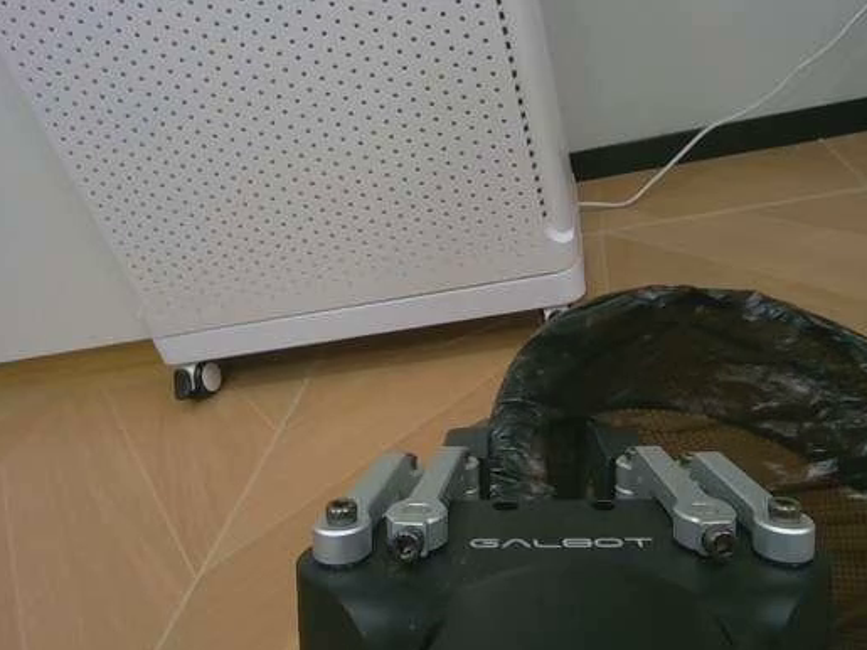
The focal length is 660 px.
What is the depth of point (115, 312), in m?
0.895
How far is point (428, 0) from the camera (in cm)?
62.1
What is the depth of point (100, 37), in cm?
66.2
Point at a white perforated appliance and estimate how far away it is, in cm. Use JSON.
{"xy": [285, 78], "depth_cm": 66.8}
